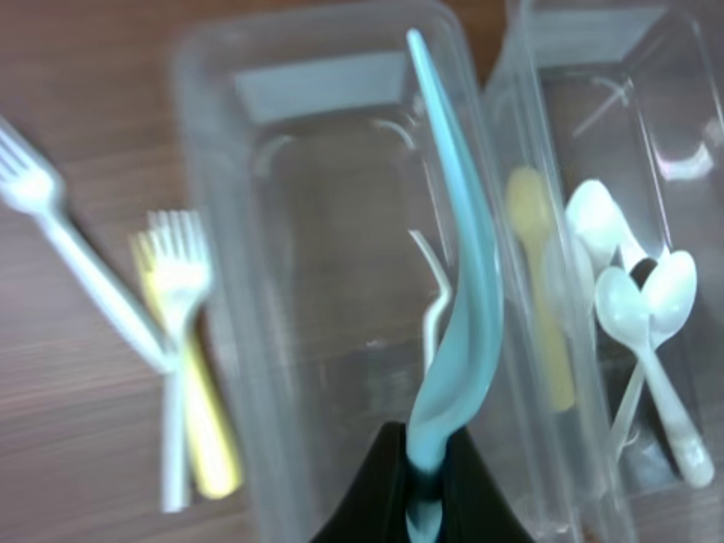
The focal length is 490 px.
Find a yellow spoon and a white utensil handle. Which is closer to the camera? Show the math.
Yellow spoon: at (527, 196), depth ~ 32.9 cm
White utensil handle: at (124, 311), depth ~ 28.9 cm
Comparison: 28.9 < 32.9
Closer: white utensil handle
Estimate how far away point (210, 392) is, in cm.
29.0
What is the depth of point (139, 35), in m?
0.309
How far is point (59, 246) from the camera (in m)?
0.290
